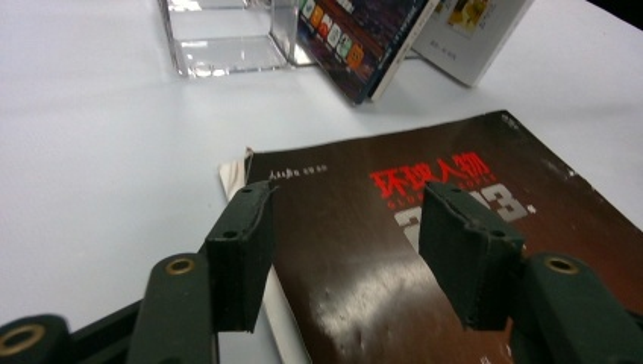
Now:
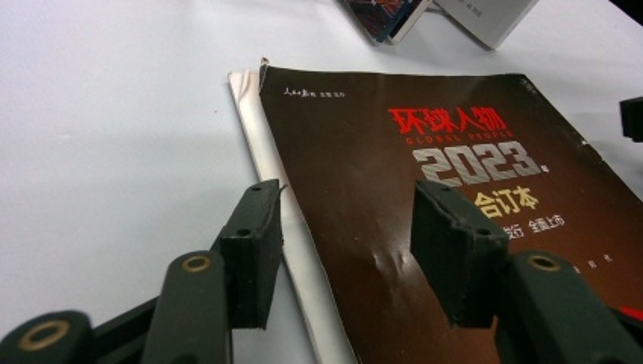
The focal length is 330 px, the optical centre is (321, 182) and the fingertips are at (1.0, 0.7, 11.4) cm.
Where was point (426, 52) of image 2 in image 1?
[406, 103]
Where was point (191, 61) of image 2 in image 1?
[185, 159]
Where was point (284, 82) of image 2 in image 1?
[268, 166]
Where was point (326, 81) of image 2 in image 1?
[309, 156]
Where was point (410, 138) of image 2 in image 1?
[391, 202]
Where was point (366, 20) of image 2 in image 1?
[343, 85]
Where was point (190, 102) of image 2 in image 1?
[185, 200]
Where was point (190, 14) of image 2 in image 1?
[183, 111]
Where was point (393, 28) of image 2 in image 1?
[370, 88]
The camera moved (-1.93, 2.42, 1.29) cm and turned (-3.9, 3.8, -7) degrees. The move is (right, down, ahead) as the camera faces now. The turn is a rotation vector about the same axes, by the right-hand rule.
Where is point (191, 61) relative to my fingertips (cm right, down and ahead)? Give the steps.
Match in image 1: (185, 159)
Lens distortion: small
Without the rotation = (185, 159) rotated by (3.9, -3.8, 7) degrees = (163, 117)
Shift in y = 117 - 61 = 56 px
Pixels from centre = 117 - 182 = -65 px
Depth = (focal length * move down - pixels from centre * move ahead) / shift = (330 * 2.42 - (-65) * 1.29) / 56 = (798.6 - (-83.85)) / 56 = 882.45 / 56 = 15.8 cm
Right of the camera = (x - centre x) * depth / focal length = (191 - 321) * 15.8 / 330 = -6.2 cm
Down from the camera = (y - centre y) * depth / focal length = (61 - 182) * 15.8 / 330 = -5.8 cm
From the fingertips = (right, down, depth) - fingertips = (-6.2, -5.8, 15.8) - (1.0, 0.7, 11.4) = (-7.2, -6.5, 4.4) cm
Between the fingers? no
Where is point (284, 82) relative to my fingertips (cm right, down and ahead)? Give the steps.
Match in image 1: (268, 166)
Lens distortion: small
Without the rotation = (268, 166) rotated by (3.9, -3.8, 7) degrees = (249, 135)
Shift in y = 135 - 82 = 53 px
Pixels from centre = 135 - 182 = -47 px
Depth = (focal length * move down - pixels from centre * move ahead) / shift = (330 * 2.42 - (-47) * 1.29) / 53 = (798.6 - (-60.63)) / 53 = 859.23 / 53 = 16.2 cm
Right of the camera = (x - centre x) * depth / focal length = (284 - 321) * 16.2 / 330 = -1.8 cm
Down from the camera = (y - centre y) * depth / focal length = (82 - 182) * 16.2 / 330 = -4.9 cm
From the fingertips = (right, down, depth) - fingertips = (-1.8, -4.9, 16.2) - (1.0, 0.7, 11.4) = (-2.8, -5.6, 4.8) cm
Between the fingers? no
